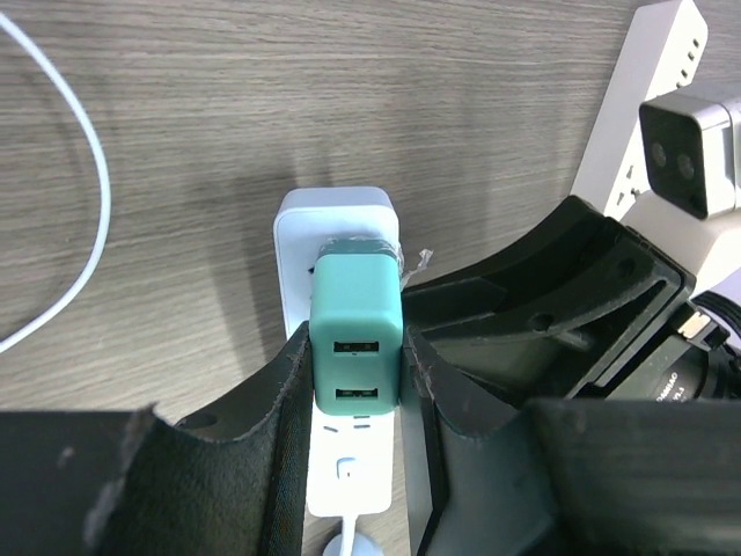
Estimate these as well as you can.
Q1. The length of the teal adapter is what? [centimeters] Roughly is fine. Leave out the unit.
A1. 6

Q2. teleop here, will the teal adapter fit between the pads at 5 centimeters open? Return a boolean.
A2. True

